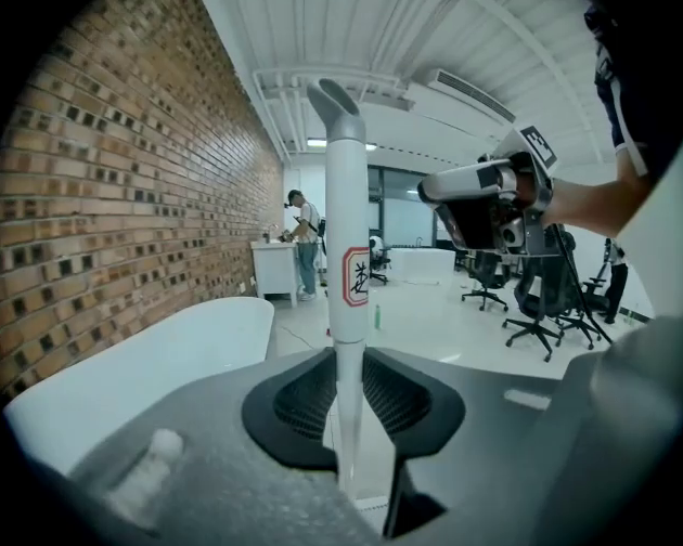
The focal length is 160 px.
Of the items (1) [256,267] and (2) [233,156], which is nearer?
(2) [233,156]

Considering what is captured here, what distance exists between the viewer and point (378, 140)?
107.15 inches

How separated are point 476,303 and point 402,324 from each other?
1.282 meters

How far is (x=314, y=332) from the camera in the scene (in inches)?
57.05

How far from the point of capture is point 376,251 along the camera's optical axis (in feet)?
8.978

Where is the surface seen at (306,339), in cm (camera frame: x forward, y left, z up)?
(133.5, 30.2, -57.1)

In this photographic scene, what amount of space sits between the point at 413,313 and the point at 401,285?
1.091 meters

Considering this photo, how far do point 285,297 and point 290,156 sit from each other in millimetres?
2897

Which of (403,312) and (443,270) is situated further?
(443,270)

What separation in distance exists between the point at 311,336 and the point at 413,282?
7.487 feet

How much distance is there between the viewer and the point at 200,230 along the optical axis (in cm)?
85.4

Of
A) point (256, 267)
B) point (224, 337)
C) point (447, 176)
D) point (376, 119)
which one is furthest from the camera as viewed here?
point (376, 119)

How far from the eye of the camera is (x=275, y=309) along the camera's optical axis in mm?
1869

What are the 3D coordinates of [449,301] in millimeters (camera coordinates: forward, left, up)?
(1990, -1478, -403)

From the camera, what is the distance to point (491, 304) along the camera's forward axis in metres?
1.761

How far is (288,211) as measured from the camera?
3.151 m

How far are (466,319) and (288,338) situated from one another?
1849mm

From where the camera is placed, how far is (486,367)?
83.5cm

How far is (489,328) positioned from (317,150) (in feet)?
13.364

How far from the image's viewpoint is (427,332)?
4.532ft

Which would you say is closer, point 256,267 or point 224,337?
point 224,337

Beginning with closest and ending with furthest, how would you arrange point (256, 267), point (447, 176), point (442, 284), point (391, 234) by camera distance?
1. point (447, 176)
2. point (256, 267)
3. point (442, 284)
4. point (391, 234)

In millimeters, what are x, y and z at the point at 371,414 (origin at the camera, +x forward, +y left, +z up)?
(679, -147, -723)
